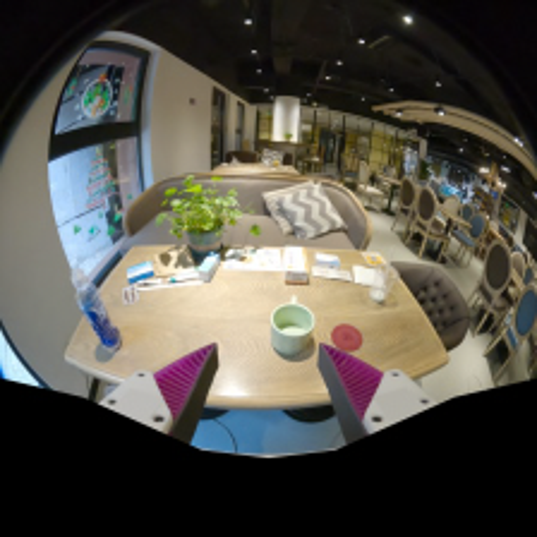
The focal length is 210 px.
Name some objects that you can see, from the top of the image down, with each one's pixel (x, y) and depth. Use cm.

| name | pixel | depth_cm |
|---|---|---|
| green potted plant | [425, 169] | 444.8 |
| wooden dining chair | [367, 190] | 339.9 |
| wooden dining chair | [408, 195] | 249.1 |
| green potted plant | [197, 212] | 65.7 |
| gray zigzag pillow | [310, 212] | 144.5 |
| gray sofa | [140, 219] | 138.5 |
| wooden dining chair | [425, 224] | 211.5 |
| blue and white box | [322, 260] | 78.0 |
| blue and white box | [209, 264] | 67.5 |
| blue and white box | [140, 272] | 63.7 |
| clear drinking glass | [384, 276] | 57.6 |
| light green mug | [291, 324] | 52.5 |
| red round coaster | [344, 336] | 51.5 |

